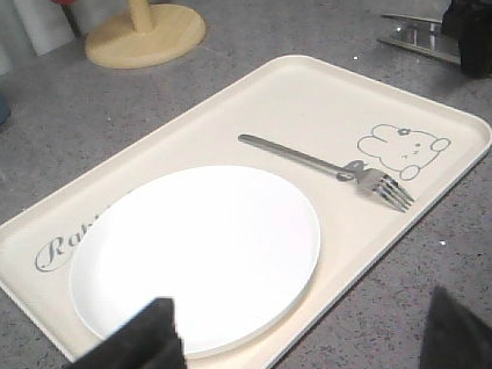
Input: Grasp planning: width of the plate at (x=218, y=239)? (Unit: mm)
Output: About 182 millimeters across.
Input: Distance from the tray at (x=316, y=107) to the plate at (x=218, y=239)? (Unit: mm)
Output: That's roughly 195 millimeters.
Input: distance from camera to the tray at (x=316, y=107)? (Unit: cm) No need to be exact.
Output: Close to 57 centimeters.
